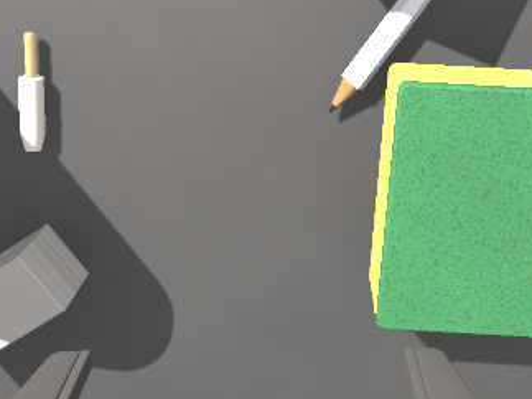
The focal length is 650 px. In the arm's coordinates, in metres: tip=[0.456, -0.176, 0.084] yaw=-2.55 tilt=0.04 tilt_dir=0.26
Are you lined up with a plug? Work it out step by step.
Plug: pixel (32, 99)
Going straight down, the gripper lands at: (278, 164)
Offset right in the image ≈ -0.096 m
Offset up in the image ≈ 0.029 m
Image right, in the arm's axes = (cos(yaw), sin(yaw)) = (cos(-2.55), sin(-2.55)) = (-0.830, -0.558)
Image up, in the arm's axes = (-sin(yaw), cos(yaw)) = (0.558, -0.830)
Move = offset right × image right + offset up × image up = -0.096 × (-0.830, -0.558) + 0.029 × (0.558, -0.830) = (0.096, 0.029) m
New position = tip + move = (0.456, -0.176) + (0.096, 0.029) = (0.552, -0.147) m
Distance to move = √(0.096² + 0.029²) = 0.100 m
Lined up (within 0.02 m)? 0.100 ≥ 0.02, so no
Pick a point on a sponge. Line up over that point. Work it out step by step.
Sponge: pixel (470, 198)
Going straight down, the gripper lands at: (278, 164)
Offset right in the image ≈ 0.071 m
Offset up in the image ≈ 0.002 m
Image right, in the arm's axes = (cos(yaw), sin(yaw)) = (cos(-2.55), sin(-2.55)) = (-0.830, -0.558)
Image up, in the arm's axes = (-sin(yaw), cos(yaw)) = (0.558, -0.830)
Move = offset right × image right + offset up × image up = 0.071 × (-0.830, -0.558) + 0.002 × (0.558, -0.830) = (-0.058, -0.041) m
New position = tip + move = (0.456, -0.176) + (-0.058, -0.041) = (0.398, -0.217) m
Distance to move = √((-0.058)² + (-0.041)²) = 0.071 m
Lined up before the move (within 0.02 m)? 0.071 ≥ 0.02, so no
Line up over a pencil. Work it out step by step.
Pencil: pixel (412, 2)
Going straight down, the gripper lands at: (278, 164)
Offset right in the image ≈ 0.051 m
Offset up in the image ≈ 0.068 m
Image right, in the arm's axes = (cos(yaw), sin(yaw)) = (cos(-2.55), sin(-2.55)) = (-0.830, -0.558)
Image up, in the arm's axes = (-sin(yaw), cos(yaw)) = (0.558, -0.830)
Move = offset right × image right + offset up × image up = 0.051 × (-0.830, -0.558) + 0.068 × (0.558, -0.830) = (-0.004, -0.085) m
New position = tip + move = (0.456, -0.176) + (-0.004, -0.085) = (0.452, -0.261) m
Distance to move = √((-0.004)² + (-0.085)²) = 0.085 m
Lined up before the move (within 0.02 m)? 0.085 ≥ 0.02, so no
